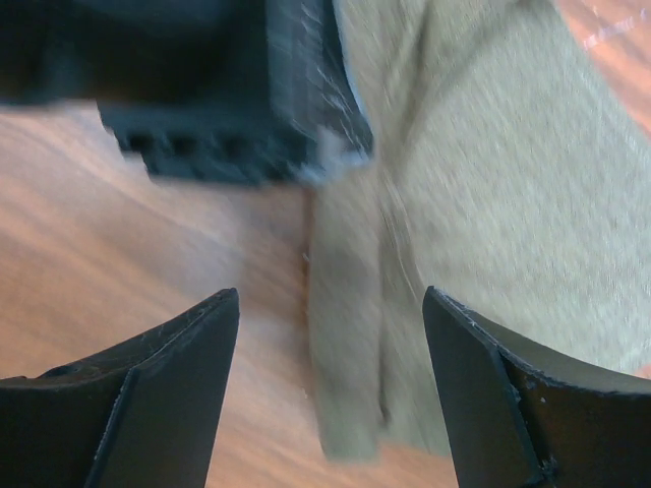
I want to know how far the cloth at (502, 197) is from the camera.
approximately 216 mm
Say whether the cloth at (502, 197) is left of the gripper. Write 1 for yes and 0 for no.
0
